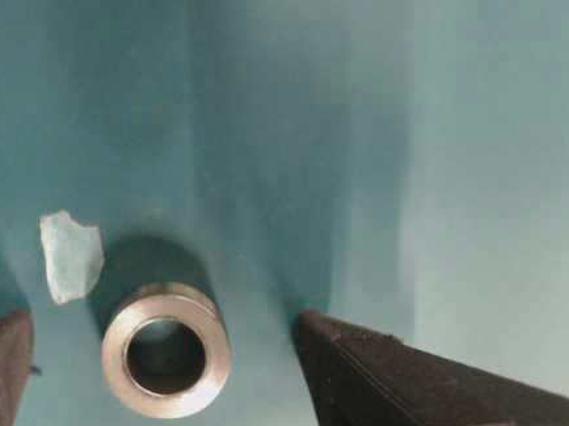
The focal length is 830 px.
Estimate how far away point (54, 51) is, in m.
0.160
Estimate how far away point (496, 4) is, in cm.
16.0
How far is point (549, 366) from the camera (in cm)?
17.6
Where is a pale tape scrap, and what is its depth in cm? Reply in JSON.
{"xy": [70, 253], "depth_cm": 16.8}
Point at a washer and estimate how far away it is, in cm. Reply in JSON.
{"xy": [164, 351], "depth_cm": 17.0}
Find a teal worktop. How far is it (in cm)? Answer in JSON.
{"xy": [466, 174], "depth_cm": 16.6}
